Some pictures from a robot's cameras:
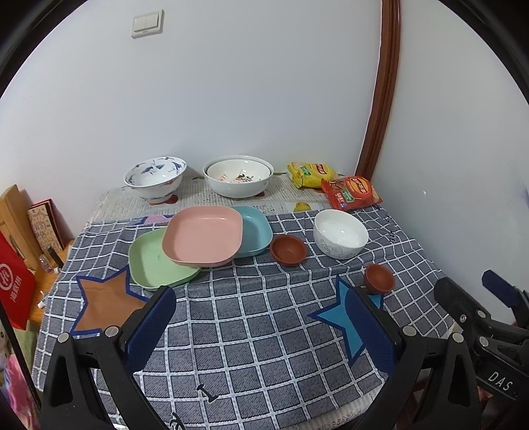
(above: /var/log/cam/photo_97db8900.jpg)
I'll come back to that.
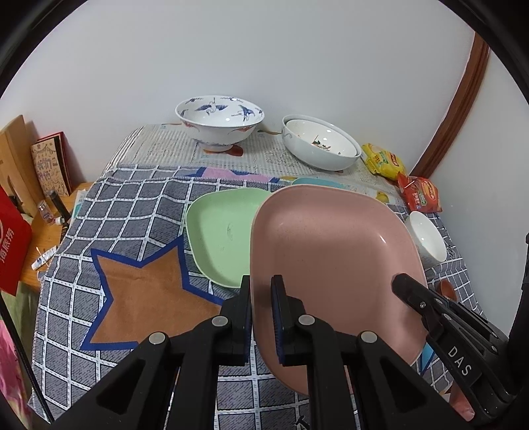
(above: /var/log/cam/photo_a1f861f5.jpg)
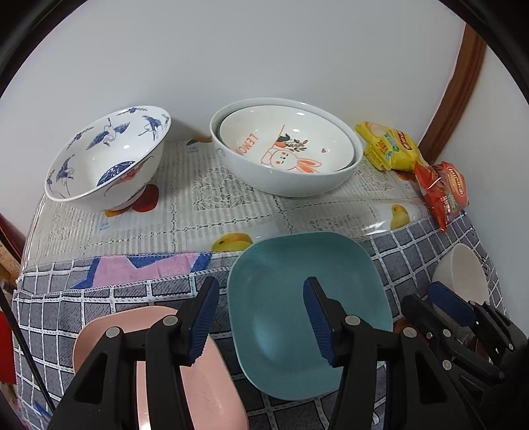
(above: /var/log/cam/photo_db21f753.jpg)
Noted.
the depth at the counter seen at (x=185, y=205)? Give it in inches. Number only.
9.0
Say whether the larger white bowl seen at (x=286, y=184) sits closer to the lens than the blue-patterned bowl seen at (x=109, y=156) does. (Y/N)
Y.
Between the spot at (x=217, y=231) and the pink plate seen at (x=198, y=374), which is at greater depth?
spot at (x=217, y=231)
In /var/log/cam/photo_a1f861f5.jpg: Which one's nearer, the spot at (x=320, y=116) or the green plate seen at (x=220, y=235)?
green plate seen at (x=220, y=235)
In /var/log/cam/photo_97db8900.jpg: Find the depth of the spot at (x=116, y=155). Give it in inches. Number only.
19.3
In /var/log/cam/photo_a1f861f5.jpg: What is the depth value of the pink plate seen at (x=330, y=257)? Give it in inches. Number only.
6.1
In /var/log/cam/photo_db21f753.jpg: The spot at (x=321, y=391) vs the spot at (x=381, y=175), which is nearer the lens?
spot at (x=321, y=391)
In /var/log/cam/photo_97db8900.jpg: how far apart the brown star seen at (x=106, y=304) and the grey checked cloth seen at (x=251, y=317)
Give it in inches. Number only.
10.0
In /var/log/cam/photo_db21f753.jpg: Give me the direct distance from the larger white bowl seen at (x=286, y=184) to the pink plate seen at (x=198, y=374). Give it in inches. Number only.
7.4
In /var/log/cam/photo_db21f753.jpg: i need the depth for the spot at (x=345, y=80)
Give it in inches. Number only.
10.9
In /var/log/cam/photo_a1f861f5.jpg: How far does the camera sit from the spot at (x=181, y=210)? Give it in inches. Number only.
10.8
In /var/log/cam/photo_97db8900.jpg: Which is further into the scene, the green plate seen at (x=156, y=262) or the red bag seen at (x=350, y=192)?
red bag
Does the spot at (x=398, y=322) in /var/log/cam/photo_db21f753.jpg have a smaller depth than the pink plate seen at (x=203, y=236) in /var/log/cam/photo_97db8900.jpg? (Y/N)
Y.
